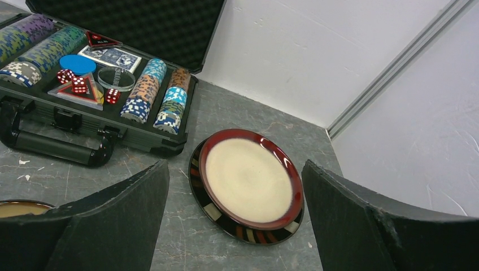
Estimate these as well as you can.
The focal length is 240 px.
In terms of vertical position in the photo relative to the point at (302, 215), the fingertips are further up.
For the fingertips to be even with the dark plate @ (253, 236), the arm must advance 3.1 cm.
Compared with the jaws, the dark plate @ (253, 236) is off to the right.
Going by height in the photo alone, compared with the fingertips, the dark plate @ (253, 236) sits lower.
